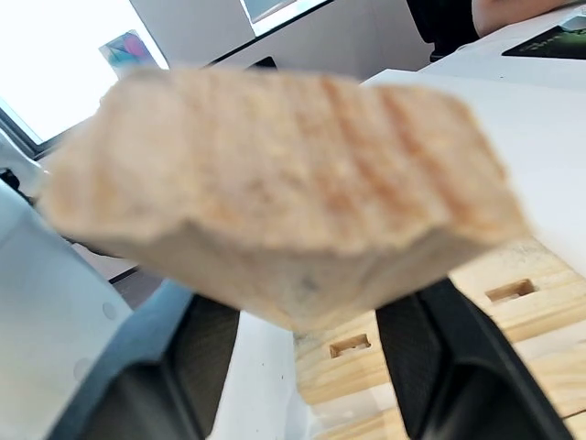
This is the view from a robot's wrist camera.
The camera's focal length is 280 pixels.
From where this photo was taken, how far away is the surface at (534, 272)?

8.9 in.

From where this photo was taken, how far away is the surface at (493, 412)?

2.1 in.

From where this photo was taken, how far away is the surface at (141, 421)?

2.2 in.

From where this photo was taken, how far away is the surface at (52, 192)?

1.7 in.

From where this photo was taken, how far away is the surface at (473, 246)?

2.0 in.

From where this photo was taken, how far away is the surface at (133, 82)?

2.1 in.

